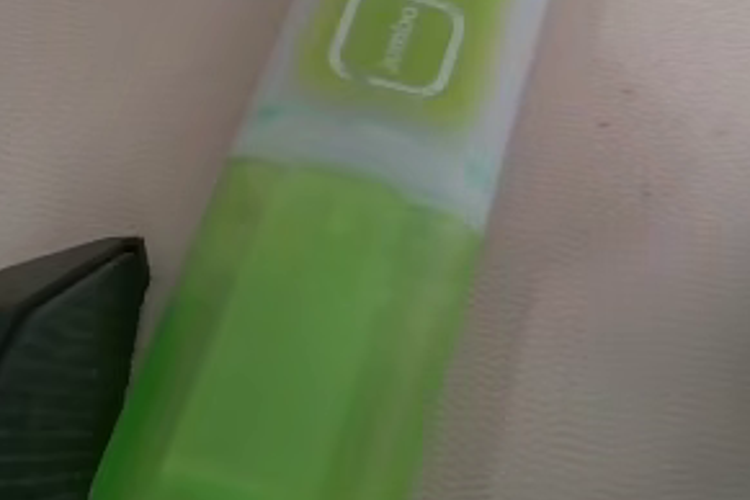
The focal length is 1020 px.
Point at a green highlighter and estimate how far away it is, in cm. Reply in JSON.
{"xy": [271, 434], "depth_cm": 8.1}
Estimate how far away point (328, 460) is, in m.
0.08
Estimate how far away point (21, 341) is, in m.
0.07
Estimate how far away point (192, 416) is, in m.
0.08
